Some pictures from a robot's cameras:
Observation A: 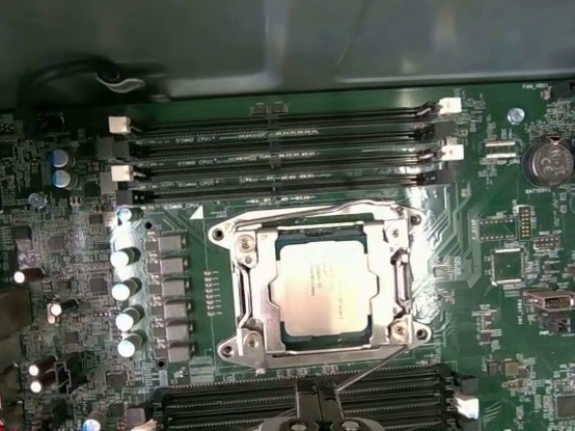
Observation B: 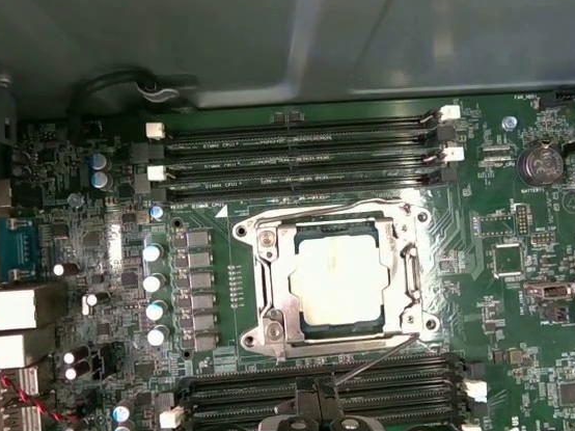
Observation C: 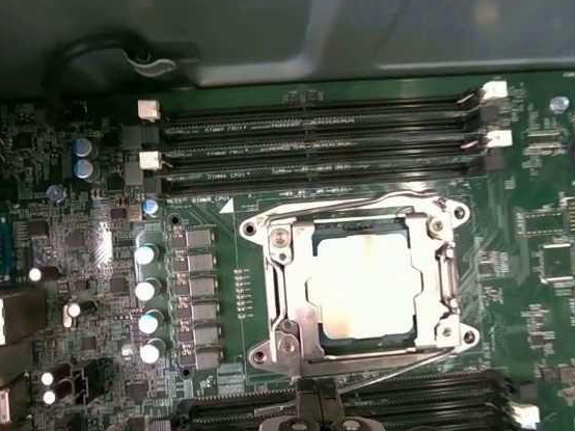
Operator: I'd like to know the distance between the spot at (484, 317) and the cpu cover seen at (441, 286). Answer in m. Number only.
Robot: 0.028
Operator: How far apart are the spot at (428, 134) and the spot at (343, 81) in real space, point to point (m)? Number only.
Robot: 0.045
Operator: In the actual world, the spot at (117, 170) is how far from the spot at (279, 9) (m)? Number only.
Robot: 0.097
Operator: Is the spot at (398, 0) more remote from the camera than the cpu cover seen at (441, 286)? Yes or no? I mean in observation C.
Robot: No
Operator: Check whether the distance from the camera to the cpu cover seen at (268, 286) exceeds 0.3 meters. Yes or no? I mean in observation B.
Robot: No
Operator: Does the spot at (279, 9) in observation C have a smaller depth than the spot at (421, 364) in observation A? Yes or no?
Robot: Yes
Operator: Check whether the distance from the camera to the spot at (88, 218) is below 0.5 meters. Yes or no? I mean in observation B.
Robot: Yes
